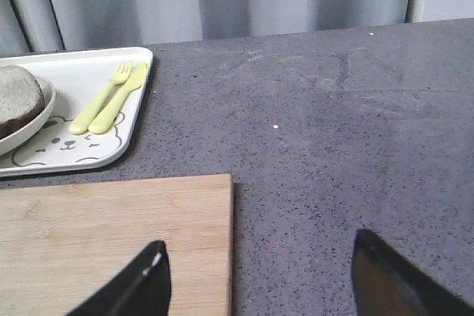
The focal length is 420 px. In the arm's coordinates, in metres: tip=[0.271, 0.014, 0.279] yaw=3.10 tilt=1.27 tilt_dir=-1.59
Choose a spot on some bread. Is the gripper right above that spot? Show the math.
Bread: pixel (14, 93)
Going straight down, the gripper lands: below the image
Error right in the image ~ -0.278 m
Error up in the image ~ 0.330 m
Image right, in the arm's axes = (cos(yaw), sin(yaw)) = (cos(3.10), sin(3.10)) = (-0.999, 0.042)
Image up, in the arm's axes = (-sin(yaw), cos(yaw)) = (-0.042, -0.999)
Move = error right * image right + error up * image up = -0.278 * (-0.999, 0.042) + 0.330 * (-0.042, -0.999) = (0.264, -0.341) m
Target = tip + move = (0.271, 0.014) + (0.264, -0.341) = (0.535, -0.327) m
Length of the move = sqrt(0.264**2 + (-0.341)**2) = 0.431 m
Lined up (within 0.02 m)? 0.431 >= 0.02, so no
